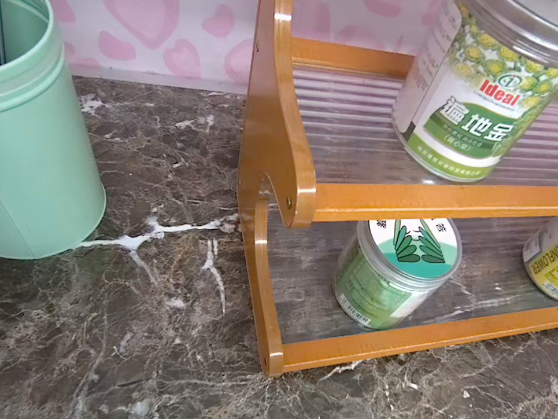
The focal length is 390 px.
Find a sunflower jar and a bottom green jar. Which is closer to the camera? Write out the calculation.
Sunflower jar: at (523, 22), depth ≈ 18.2 cm
Bottom green jar: at (400, 256), depth ≈ 28.4 cm
Depths: 18.2 < 28.4
Closer: sunflower jar
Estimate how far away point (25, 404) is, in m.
0.26
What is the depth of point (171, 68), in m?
0.46
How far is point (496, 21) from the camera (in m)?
0.19
